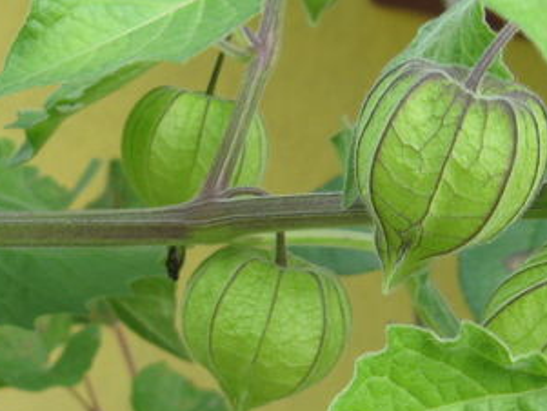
Q1. What distance is the green unripe fruit pod at (446, 159) from the camera at? Roughly is fine. Write numbers in words.
A1. Thirty-five centimetres.

Q2. At what distance from the camera does the surface at (40, 64) appear? Roughly is fine. Write numbers in words.
A2. Thirty-eight centimetres.

Q3. For this image, determine the depth of the surface at (269, 275). Roughly is fine. Write numbers in words.
A3. Forty-two centimetres.

Q4. Find the distance between the surface at (437, 133) and the camera. Roughly is fine. Write numbers in words.
A4. Thirty-five centimetres.

Q5. What's the range from the camera to the surface at (407, 173)? Roughly is fine. Write numbers in words.
A5. Thirty-five centimetres.

